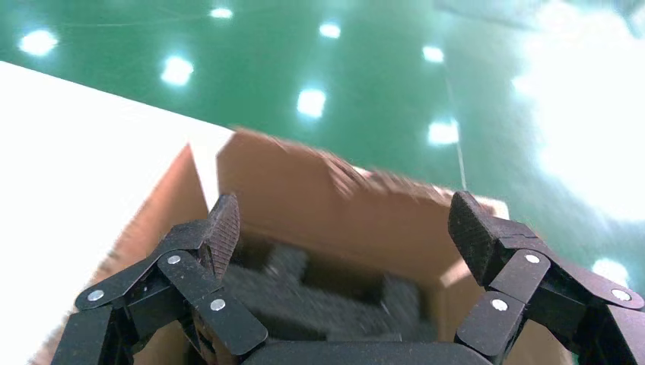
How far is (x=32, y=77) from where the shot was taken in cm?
50.9

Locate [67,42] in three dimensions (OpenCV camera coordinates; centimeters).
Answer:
(-122.8, -68.8, 156.8)

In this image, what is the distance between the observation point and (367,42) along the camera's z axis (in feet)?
6.413

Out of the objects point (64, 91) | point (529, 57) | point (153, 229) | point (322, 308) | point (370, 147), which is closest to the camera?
point (153, 229)

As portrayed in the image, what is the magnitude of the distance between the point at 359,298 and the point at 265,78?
147.7 centimetres

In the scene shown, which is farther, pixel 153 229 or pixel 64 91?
pixel 64 91

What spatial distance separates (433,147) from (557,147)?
0.723 meters

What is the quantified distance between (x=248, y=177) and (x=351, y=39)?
1850mm

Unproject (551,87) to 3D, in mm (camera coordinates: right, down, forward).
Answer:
(1398, -613, 2030)

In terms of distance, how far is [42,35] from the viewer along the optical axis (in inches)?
61.49

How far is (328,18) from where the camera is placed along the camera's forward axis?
2015mm

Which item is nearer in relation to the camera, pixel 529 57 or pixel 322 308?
pixel 322 308

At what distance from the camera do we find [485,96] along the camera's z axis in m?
1.876

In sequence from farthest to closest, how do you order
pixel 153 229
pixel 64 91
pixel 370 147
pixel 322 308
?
pixel 370 147 > pixel 64 91 > pixel 322 308 > pixel 153 229

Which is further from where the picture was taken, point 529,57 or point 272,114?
point 529,57

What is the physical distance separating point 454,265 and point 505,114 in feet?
5.815

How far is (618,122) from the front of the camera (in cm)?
197.8

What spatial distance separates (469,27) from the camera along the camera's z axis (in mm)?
2208

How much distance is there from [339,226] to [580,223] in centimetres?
167.1

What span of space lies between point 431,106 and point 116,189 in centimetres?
163.4

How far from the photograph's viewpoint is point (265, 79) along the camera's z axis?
1.669m

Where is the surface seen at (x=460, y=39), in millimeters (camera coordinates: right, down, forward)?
(877, -950, 2127)

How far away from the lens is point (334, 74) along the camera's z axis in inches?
69.77
